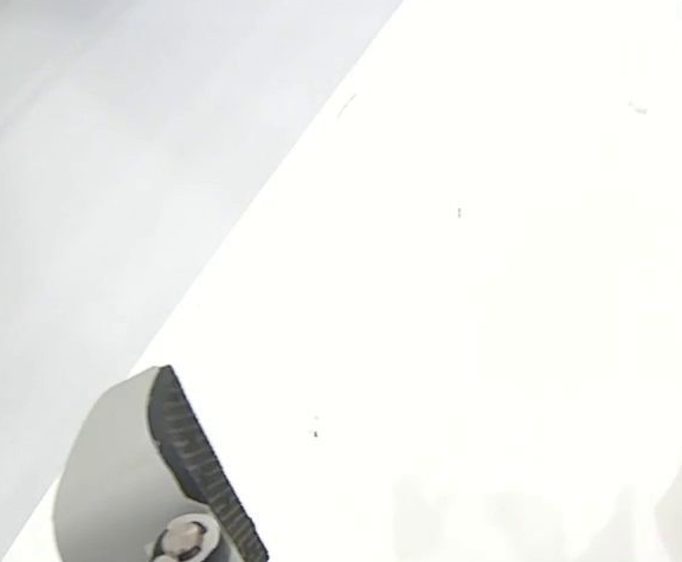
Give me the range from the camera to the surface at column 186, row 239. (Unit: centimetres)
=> approximately 148.3 cm
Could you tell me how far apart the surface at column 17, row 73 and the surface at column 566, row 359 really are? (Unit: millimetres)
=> approximately 2129 mm
